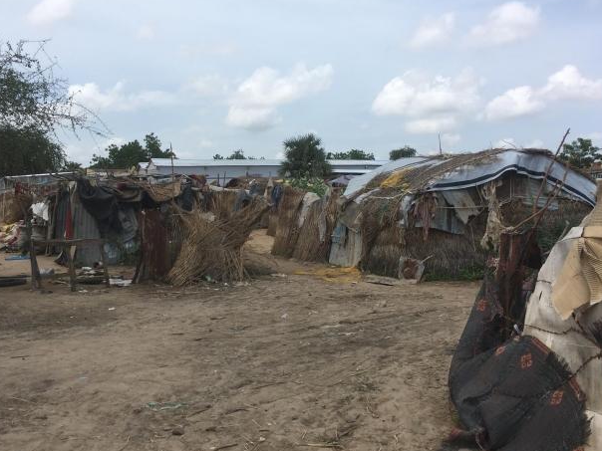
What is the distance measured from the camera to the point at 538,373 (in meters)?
3.94

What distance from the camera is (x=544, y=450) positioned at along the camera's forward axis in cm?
365

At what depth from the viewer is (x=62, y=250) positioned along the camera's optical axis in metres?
16.3

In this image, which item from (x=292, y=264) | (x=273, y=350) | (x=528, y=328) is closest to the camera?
(x=528, y=328)

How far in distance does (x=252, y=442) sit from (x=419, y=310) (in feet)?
18.4

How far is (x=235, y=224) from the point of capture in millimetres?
12211

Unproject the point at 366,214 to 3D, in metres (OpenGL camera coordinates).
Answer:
(1.51, 0.25, -14.14)

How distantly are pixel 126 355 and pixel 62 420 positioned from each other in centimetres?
196

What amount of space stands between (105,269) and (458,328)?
6.99 m

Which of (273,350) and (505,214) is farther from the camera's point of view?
(505,214)

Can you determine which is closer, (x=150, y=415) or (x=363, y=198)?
(x=150, y=415)

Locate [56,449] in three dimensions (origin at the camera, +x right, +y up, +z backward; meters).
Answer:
(-1.64, -1.50, -4.01)

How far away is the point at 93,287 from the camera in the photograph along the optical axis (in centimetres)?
1171

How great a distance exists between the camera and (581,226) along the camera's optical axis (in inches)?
160

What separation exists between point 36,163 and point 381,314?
7894 mm

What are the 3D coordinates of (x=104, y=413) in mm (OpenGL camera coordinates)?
(-1533, -1468, -4690)

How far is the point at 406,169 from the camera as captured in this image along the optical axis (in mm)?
16441

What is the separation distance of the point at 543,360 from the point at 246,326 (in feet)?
16.1

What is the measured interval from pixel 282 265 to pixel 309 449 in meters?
11.5

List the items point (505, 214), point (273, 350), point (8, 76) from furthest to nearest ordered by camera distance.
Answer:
point (505, 214)
point (8, 76)
point (273, 350)

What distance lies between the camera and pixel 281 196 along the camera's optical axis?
73.5 feet

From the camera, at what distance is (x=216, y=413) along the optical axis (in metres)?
4.74
